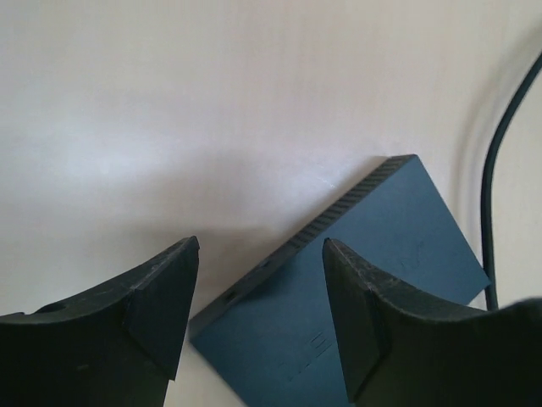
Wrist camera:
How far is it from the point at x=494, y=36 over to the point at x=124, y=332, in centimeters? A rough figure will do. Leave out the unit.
28
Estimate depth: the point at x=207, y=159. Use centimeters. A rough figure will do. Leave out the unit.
18
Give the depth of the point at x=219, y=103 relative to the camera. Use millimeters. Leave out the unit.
183
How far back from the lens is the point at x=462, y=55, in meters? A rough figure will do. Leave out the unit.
0.22
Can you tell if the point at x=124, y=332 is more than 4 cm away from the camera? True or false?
True.
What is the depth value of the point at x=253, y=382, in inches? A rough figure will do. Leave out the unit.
7
